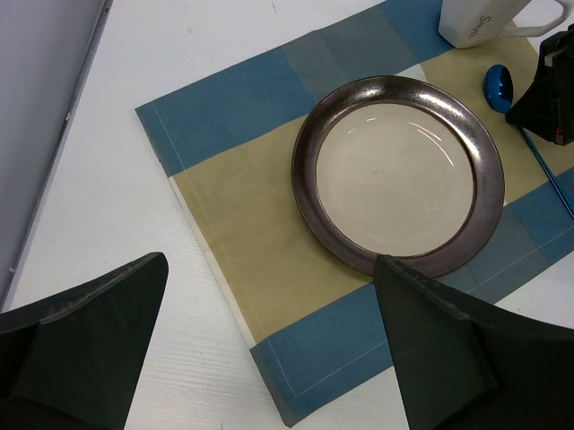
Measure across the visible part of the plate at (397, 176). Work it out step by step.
Physical span ≈ 22.1 cm
Edges: (291, 174), (502, 177)
Span in the image = √((502 - 291)² + (177 - 174)²) = 211 px
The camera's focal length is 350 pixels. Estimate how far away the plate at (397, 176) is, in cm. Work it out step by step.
Distance from the camera = focal length · physical span / span in the image = 350 · 22.1 / 211 = 36.7 cm
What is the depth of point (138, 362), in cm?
12.0
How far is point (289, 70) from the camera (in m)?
0.41
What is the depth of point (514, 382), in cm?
6.1
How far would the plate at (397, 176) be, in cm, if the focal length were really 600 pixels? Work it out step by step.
Distance from the camera = focal length · physical span / span in the image = 600 · 22.1 / 211 = 62.8 cm
